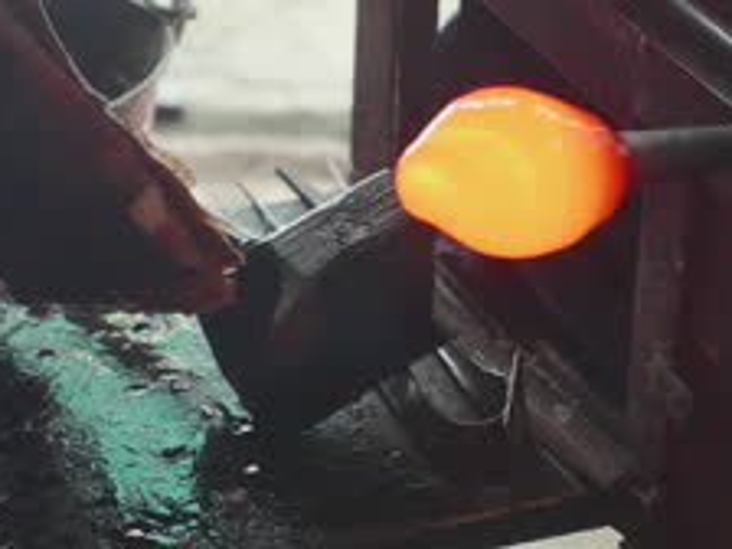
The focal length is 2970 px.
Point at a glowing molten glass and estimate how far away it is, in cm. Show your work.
Location: (514, 174)
Edge pixels: (397, 174), (629, 174)
Size in pixels = 629 - 397 = 232 px
Physical size: about 8.4 cm
Depth = focal length * physical size / size in pixels = 2970 * 8.4 / 232 = 107.5 cm
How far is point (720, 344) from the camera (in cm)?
128.6
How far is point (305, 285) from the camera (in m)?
1.333
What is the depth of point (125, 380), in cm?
139.5
